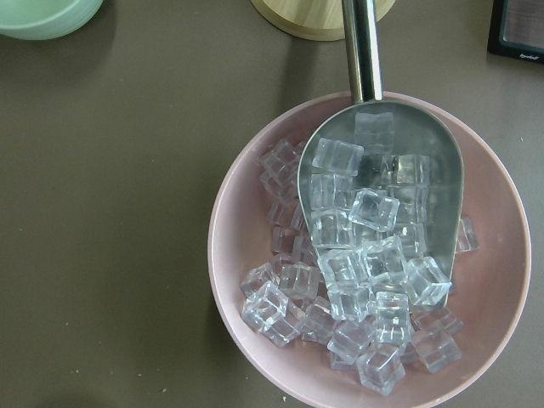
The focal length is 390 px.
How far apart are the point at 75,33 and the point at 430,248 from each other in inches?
13.73

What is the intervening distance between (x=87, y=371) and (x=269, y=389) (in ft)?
0.496

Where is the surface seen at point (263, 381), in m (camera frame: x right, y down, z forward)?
(-0.008, 0.148, 0.327)

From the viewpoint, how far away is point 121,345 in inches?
12.87

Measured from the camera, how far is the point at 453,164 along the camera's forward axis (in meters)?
0.235

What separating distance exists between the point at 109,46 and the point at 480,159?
1.049 feet

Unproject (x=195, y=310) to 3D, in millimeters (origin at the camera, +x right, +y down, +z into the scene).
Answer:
(-65, 91, 331)

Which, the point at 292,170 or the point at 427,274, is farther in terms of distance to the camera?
the point at 292,170

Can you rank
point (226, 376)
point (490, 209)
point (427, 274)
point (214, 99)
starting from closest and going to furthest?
point (427, 274), point (490, 209), point (226, 376), point (214, 99)

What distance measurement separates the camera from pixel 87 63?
0.351 metres

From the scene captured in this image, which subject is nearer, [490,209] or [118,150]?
[490,209]

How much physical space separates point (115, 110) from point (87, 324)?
0.608ft

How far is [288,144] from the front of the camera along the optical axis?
0.277 m

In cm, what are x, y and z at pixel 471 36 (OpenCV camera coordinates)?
(18.4, -15.4, 36.3)

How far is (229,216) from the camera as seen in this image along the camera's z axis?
0.850 feet

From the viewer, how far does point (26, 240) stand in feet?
1.096

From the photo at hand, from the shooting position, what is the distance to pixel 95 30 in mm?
354

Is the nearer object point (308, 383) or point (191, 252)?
point (308, 383)

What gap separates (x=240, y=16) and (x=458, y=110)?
0.215 metres

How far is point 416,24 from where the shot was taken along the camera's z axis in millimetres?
363

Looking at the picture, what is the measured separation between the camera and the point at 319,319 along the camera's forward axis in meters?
0.276

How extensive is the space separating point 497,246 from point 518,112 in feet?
0.520

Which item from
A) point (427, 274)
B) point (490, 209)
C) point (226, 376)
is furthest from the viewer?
point (226, 376)
